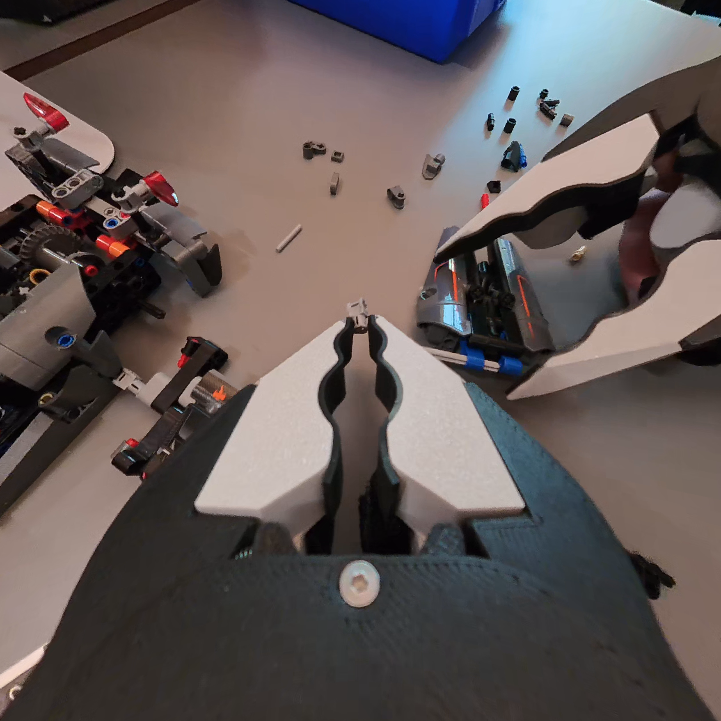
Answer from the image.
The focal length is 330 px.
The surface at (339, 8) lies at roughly 30 centimeters from the camera.
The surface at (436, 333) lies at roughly 17 centimeters from the camera.
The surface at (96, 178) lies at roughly 17 centimeters from the camera.
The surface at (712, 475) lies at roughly 17 centimeters from the camera.
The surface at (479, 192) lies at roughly 24 centimeters from the camera.
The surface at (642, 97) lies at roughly 14 centimeters from the camera.
